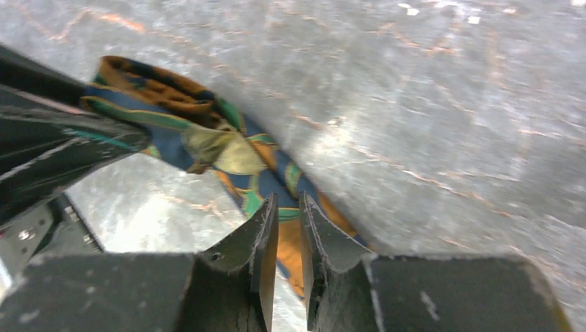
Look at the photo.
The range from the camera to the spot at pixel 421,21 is 164mm.
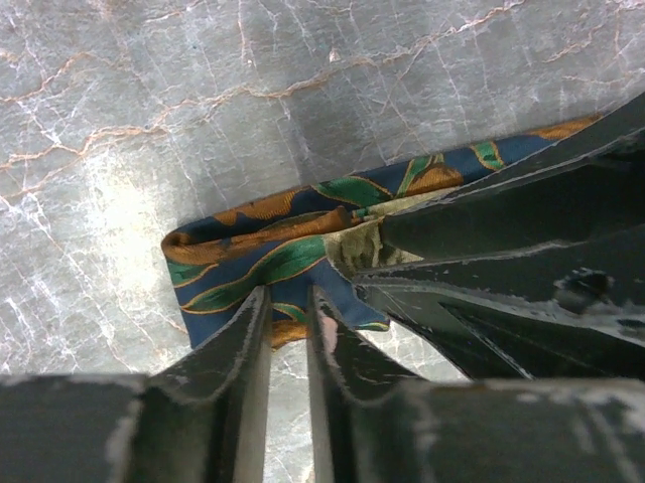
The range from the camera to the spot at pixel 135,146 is 153mm.
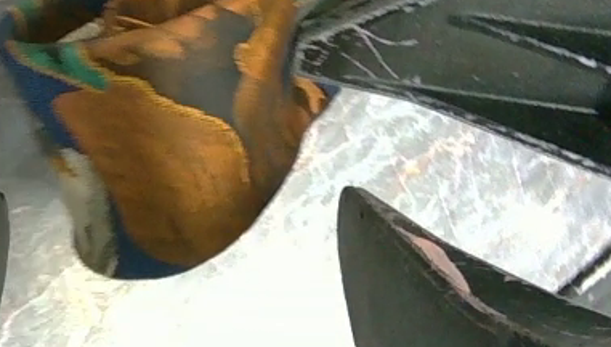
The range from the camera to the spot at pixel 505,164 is 273mm.
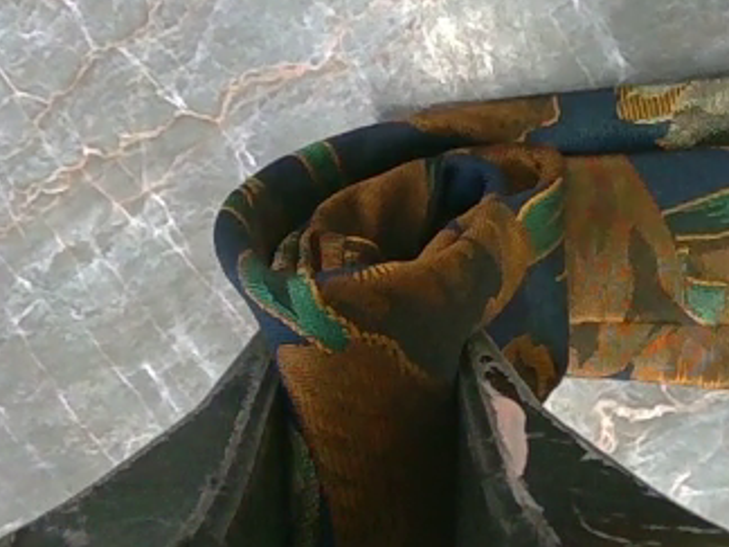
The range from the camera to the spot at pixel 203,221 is 210mm.
